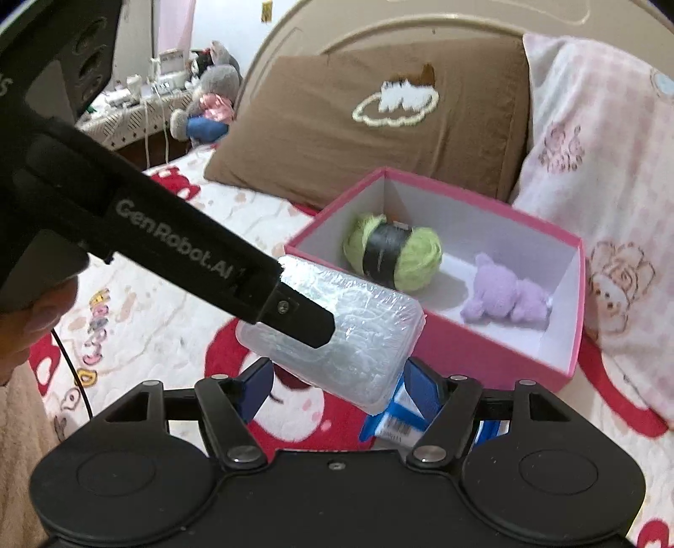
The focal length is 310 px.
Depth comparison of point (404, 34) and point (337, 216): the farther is point (404, 34).
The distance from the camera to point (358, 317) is 14 cm.
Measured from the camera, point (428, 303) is 37 cm away.
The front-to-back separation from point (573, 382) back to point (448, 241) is 13 cm.
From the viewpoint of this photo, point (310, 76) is 53 cm away.
